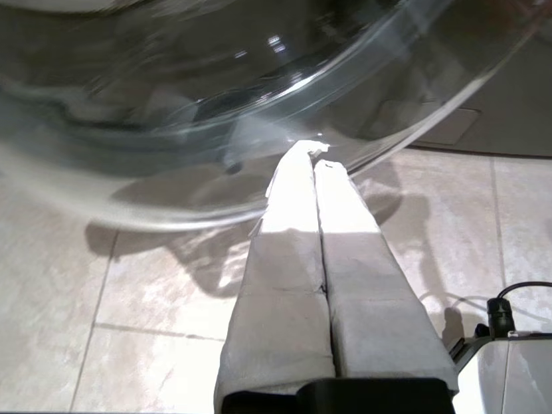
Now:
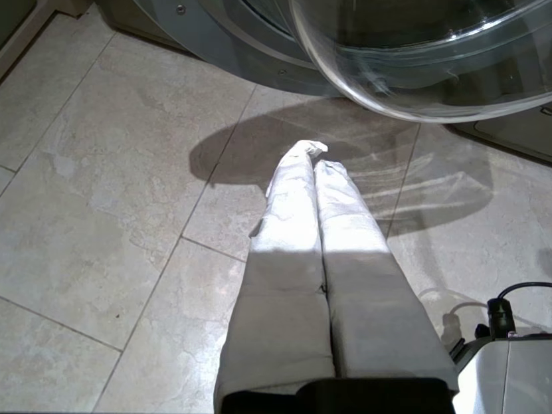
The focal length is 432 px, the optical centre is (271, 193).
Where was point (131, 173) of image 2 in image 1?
[25, 268]
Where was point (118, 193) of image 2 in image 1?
[14, 294]
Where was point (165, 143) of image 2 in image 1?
[56, 226]
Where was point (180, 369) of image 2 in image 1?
out of view
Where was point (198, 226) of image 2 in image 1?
[110, 308]
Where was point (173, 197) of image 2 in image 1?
[76, 283]
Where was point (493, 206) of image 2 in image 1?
[405, 206]
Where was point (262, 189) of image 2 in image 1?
[170, 249]
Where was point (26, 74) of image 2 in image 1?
out of view
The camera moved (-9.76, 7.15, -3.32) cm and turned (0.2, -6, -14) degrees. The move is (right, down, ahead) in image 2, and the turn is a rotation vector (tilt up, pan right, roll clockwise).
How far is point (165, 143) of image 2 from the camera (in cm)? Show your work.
Match in image 1: (56, 226)
Lens distortion: small
Corrected for the turn = (56, 226) rotated by (-0.2, 6, 14) degrees = (108, 181)
Shift in x = 108 − 165 = -57 px
Pixels from centre = 108 − 271 = -163 px
Depth = (focal length × move right − pixels from centre × move ahead) / shift = (432 × (-9.76) − (-163) × (-3.32)) / (-57) = (-4216.32 − 541.16) / (-57) = -4757.48 / (-57) = 83.5 cm
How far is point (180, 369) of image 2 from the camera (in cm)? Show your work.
Match in image 1: out of view, so can't triangulate
Depth by eye ≈ 66.4 cm
